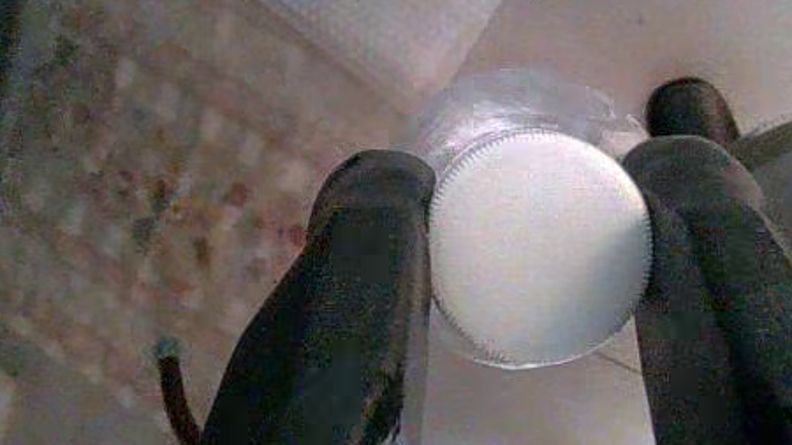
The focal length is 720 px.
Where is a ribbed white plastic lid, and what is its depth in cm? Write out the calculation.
Position in the image: (541, 240)
Opposite edges: (540, 131), (540, 363)
Apparent size = 363 − 131 = 232 px
Physical size ≈ 3.0 cm
Depth = focal length × physical size / apparent size = 720 × 3.0 / 232 = 9.3 cm
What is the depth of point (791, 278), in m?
0.067
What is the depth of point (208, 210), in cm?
73.6
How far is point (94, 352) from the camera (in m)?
0.815
